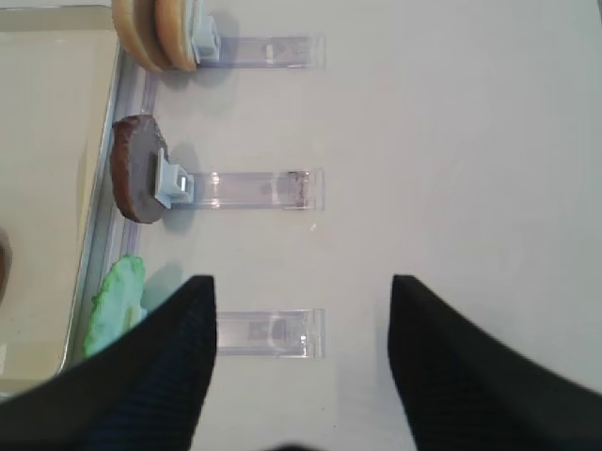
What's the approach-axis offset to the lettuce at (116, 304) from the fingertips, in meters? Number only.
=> 0.167
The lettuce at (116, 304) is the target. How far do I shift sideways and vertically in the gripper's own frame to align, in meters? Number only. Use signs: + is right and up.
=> [-0.127, -0.108]
